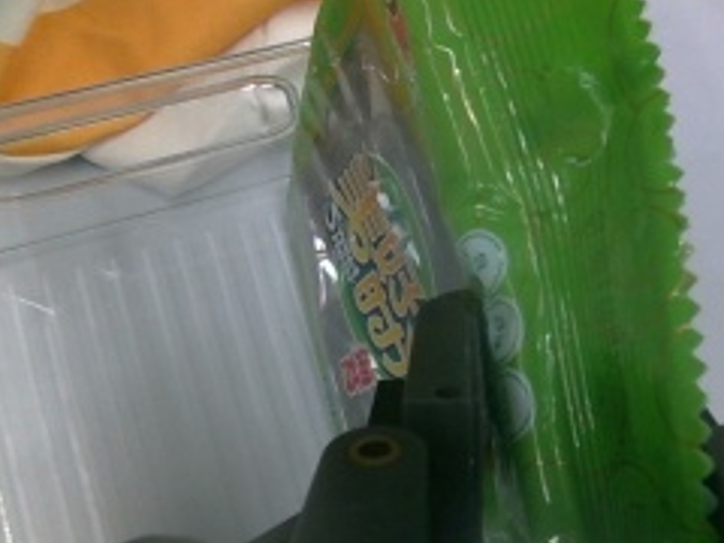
real distance the surface at x=25, y=79 to the surface at x=291, y=414:
5 inches
true distance the surface at x=125, y=203 to the surface at x=1, y=342:
2 inches
the surface at x=1, y=342 depth value:
9 inches
farther target (the surface at x=291, y=414, the surface at x=526, y=372):
the surface at x=291, y=414
line length the surface at x=164, y=85 to the surface at x=526, y=372:
7 inches
distance camera to the surface at x=164, y=85:
9 inches
the surface at x=125, y=203 depth:
9 inches
the surface at x=25, y=79 camera distance:
9 inches
